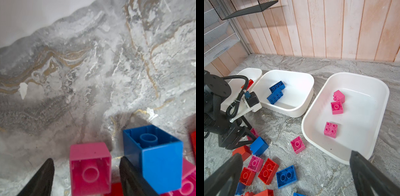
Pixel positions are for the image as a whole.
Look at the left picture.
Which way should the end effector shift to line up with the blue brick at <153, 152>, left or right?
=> right
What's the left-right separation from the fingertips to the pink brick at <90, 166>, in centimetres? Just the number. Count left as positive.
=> -0.4
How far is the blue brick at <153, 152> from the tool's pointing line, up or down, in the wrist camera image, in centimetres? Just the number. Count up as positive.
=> 2.2
